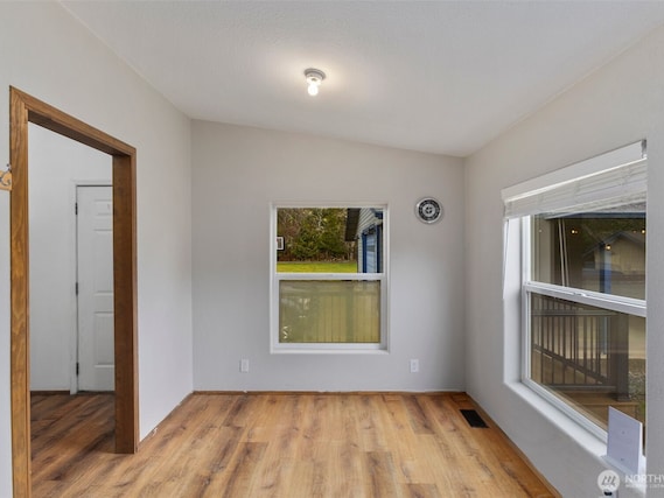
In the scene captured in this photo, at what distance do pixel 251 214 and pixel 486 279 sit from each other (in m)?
2.13

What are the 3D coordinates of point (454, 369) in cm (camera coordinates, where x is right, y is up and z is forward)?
(115, -113, 340)

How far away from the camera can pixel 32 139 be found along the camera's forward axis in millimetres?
3289

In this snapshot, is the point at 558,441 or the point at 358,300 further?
the point at 358,300

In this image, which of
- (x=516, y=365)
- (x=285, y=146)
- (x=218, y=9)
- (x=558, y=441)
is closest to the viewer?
(x=218, y=9)

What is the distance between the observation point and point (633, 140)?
1.49 metres

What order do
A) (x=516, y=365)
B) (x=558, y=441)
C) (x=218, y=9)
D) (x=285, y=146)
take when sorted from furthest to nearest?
(x=285, y=146)
(x=516, y=365)
(x=558, y=441)
(x=218, y=9)

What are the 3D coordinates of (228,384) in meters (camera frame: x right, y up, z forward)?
(-0.98, -1.27, 3.39)

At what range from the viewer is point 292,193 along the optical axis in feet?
11.1

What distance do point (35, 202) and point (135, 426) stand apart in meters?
2.34

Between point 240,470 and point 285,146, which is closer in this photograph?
point 240,470

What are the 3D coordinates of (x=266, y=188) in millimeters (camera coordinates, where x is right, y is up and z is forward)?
(-611, 567, 3376)

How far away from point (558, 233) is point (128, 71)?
2918 mm

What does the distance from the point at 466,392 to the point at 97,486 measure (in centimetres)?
291

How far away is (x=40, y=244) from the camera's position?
3330 mm

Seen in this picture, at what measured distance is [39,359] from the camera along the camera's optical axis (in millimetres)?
3353

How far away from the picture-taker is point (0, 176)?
1.42 meters

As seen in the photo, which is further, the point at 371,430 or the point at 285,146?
the point at 285,146

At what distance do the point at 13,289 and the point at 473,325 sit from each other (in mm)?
3125

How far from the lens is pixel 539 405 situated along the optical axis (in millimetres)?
2246

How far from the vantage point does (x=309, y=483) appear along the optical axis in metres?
2.12

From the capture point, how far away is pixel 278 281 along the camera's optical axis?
11.5 feet

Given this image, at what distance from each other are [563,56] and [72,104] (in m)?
2.39
